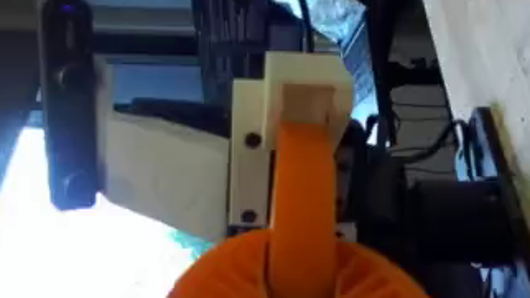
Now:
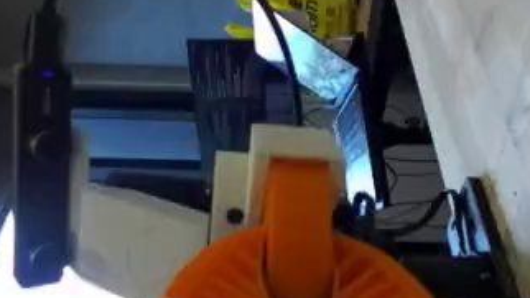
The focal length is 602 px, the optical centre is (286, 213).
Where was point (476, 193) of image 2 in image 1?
[484, 122]
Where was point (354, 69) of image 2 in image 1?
[362, 8]
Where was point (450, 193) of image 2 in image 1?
[458, 124]
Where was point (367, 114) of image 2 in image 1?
[374, 53]
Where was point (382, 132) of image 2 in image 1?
[389, 72]
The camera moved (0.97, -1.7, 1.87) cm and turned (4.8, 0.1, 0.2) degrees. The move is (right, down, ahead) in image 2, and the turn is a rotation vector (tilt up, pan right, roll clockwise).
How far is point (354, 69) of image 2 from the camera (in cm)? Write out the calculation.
Match in image 1: (362, 8)
Lens distortion: small
Corrected for the turn = (362, 8) rotated by (-4.8, -0.1, -0.2) degrees = (358, 63)
Parallax in y = 63 - 69 = -6 px, too small to triangulate
Depth ≈ 104.9 cm
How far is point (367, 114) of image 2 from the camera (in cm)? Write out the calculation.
Match in image 1: (374, 53)
Lens distortion: small
Corrected for the turn = (374, 53) rotated by (-4.8, -0.1, -0.2) degrees = (371, 106)
Parallax in y = 106 - 114 = -8 px, too small to triangulate
Depth ≈ 110.8 cm
